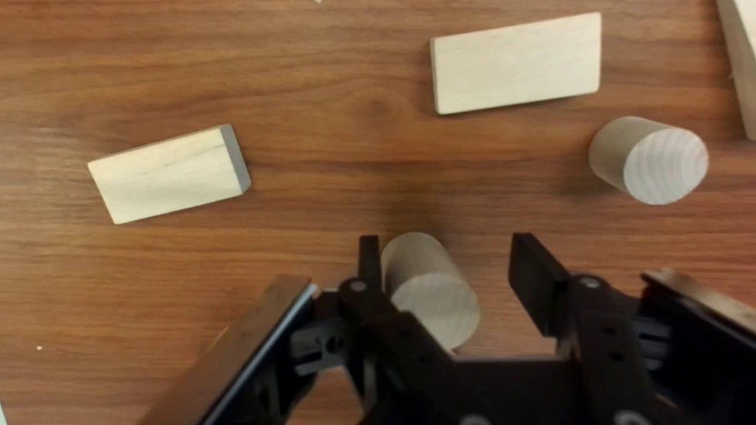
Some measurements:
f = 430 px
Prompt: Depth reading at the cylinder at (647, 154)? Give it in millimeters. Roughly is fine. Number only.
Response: 157

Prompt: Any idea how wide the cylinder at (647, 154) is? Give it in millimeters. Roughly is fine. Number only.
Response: 29

